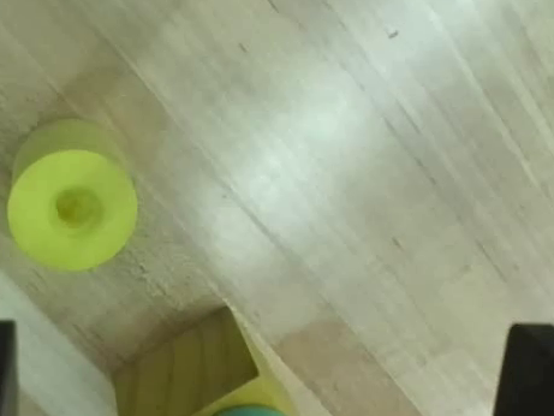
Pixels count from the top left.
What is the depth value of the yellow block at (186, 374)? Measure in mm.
Approximately 288 mm.
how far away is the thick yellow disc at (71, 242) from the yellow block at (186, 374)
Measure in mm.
Around 65 mm.
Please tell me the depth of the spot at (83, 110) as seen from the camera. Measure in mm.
The camera is 279 mm from the spot at (83, 110).
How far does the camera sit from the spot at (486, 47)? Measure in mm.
Around 305 mm.
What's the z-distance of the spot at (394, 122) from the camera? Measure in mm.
306 mm.
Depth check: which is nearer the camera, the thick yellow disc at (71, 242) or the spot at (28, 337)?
The thick yellow disc at (71, 242) is the nearer one.
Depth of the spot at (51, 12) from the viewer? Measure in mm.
About 266 mm from the camera.
